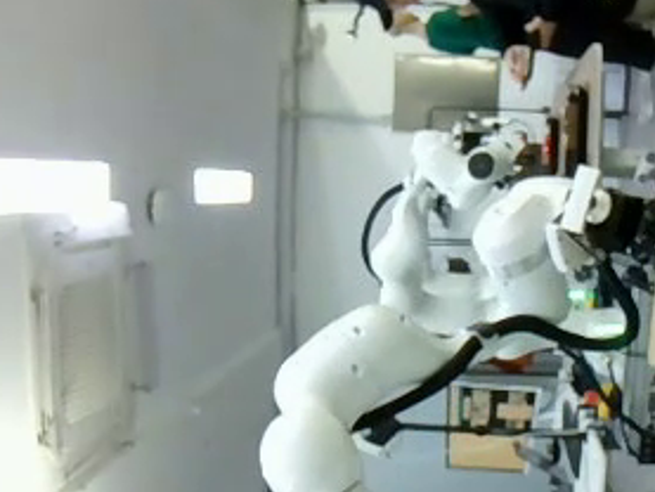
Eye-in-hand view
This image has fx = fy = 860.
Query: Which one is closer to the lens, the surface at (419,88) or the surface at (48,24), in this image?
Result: surface at (48,24)
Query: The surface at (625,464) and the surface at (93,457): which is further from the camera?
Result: surface at (93,457)
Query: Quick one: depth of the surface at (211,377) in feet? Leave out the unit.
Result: 14.9
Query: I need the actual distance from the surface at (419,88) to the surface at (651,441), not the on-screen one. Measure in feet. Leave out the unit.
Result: 12.8
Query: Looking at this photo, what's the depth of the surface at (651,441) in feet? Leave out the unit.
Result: 7.4
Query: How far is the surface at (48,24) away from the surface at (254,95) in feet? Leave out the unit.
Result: 8.6
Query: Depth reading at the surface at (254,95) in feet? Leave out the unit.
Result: 17.3
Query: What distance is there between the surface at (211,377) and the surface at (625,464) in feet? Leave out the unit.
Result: 8.5
